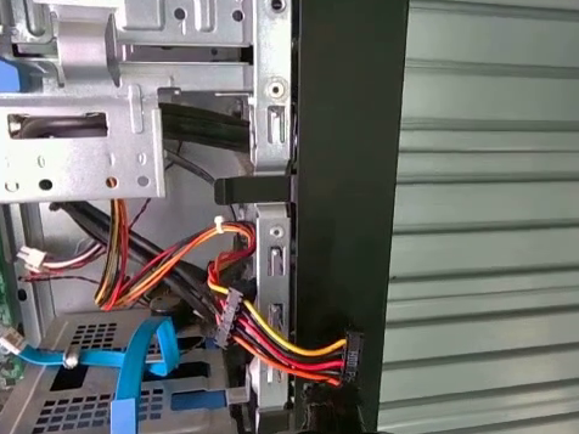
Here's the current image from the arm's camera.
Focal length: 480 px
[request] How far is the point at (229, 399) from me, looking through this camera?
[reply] Approx. 240 millimeters.
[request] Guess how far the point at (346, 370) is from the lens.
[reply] Approx. 162 millimeters.
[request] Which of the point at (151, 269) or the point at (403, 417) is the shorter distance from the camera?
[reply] The point at (151, 269).
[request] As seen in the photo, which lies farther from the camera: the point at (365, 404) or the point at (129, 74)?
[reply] The point at (365, 404).
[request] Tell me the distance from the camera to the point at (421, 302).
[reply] Approx. 388 millimeters.
